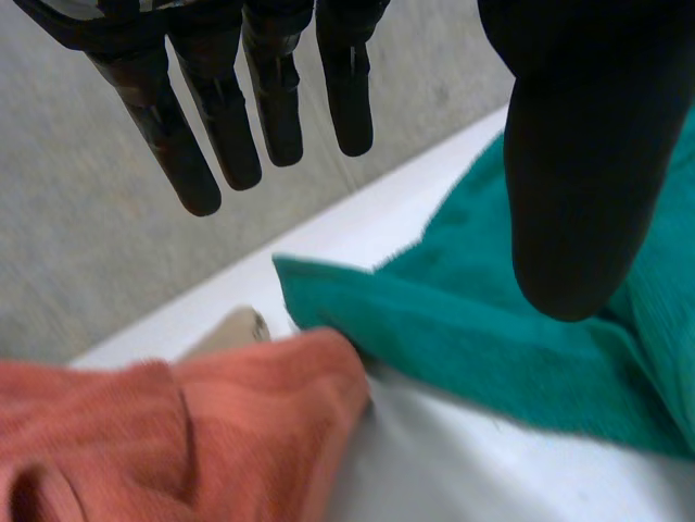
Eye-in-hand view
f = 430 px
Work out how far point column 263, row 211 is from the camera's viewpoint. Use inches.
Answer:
about 26.1 inches
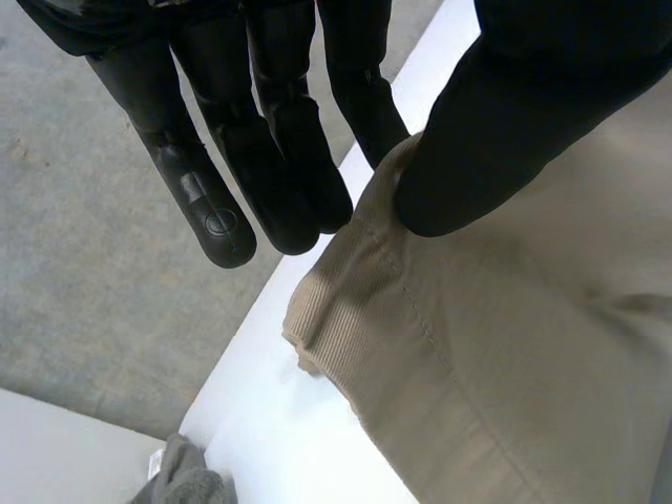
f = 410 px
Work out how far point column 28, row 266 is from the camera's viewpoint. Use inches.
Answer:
about 23.5 inches
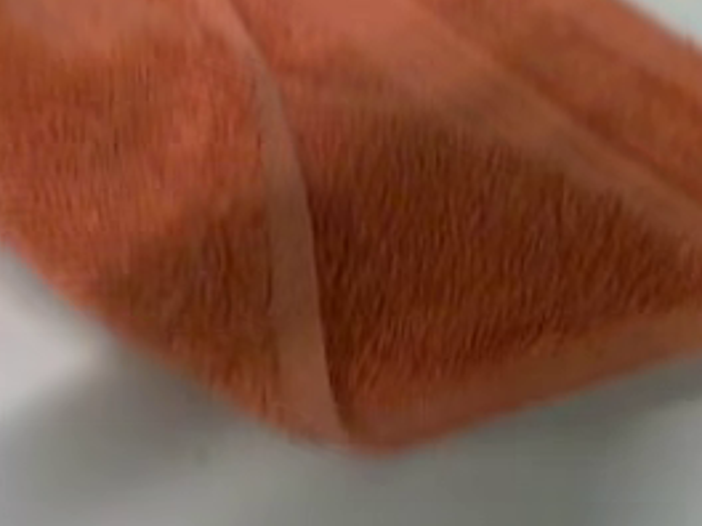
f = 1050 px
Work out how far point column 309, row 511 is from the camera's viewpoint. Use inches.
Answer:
about 7.5 inches
